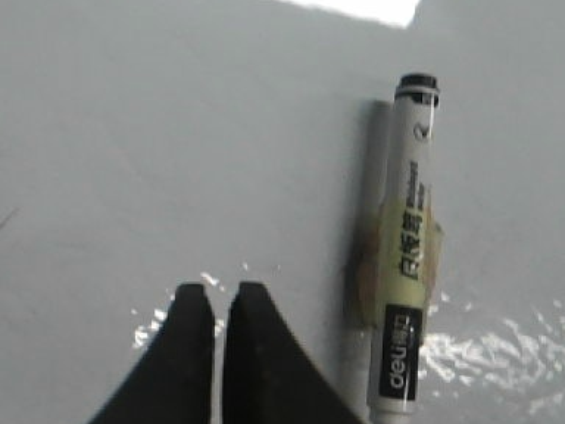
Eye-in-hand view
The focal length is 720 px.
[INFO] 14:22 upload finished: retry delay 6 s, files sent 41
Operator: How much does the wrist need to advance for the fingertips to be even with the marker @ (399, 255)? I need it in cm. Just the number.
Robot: 11.2
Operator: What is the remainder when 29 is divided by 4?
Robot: 1
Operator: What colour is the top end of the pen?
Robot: Black
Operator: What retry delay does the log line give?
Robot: The log line gives a retry delay of 6 s.
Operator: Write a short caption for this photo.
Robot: A whiteboard marker beside dark gripper fingers
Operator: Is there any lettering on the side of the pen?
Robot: Yes, there is
